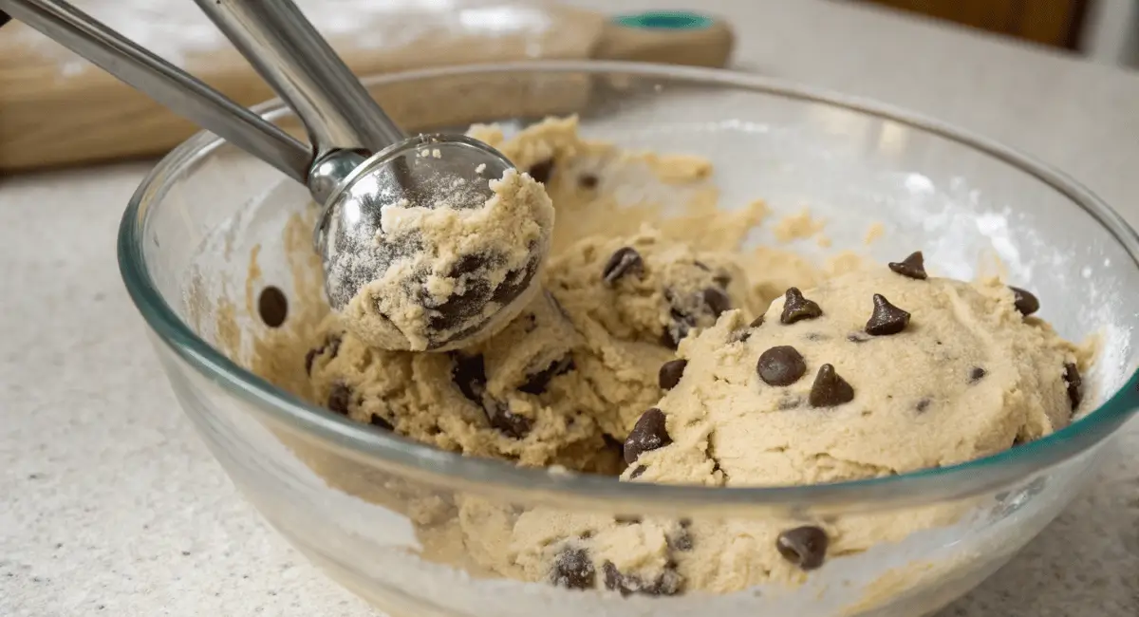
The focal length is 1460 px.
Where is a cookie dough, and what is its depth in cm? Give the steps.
Location: (693, 381)
Opposite edges: (266, 375), (1086, 364)
Apparent size = √((1086 - 266)² + (375 - 364)²) = 820 px
True size ≈ 18.5 cm
Distance from the camera = focal length × true size / apparent size = 1460 × 18.5 / 820 = 32.9 cm
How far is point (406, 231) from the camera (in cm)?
31.7
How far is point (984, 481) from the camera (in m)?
0.27
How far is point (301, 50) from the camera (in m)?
0.33
